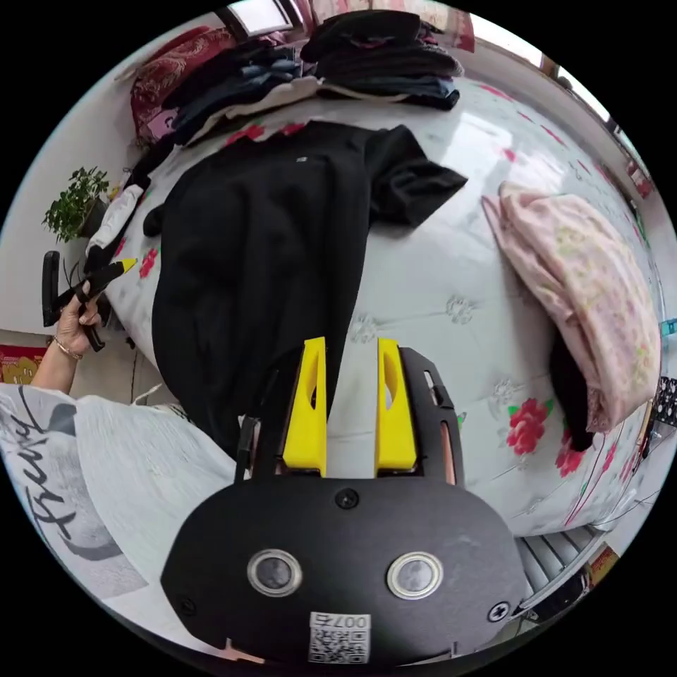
<question>Point [461, 350] is how far from the camera? (Unit: centimetres) Answer in a sentence.</question>
<answer>I'd estimate 20.5 centimeters.</answer>
<question>Depth of point [403, 218] from the viewer? (Unit: centimetres) Tell me briefly.</question>
<answer>21.4 centimeters, roughly.</answer>
<question>Camera-to-point [383, 271] range? (Unit: centimetres) Answer in a sentence.</question>
<answer>It's 22.3 centimeters away.</answer>
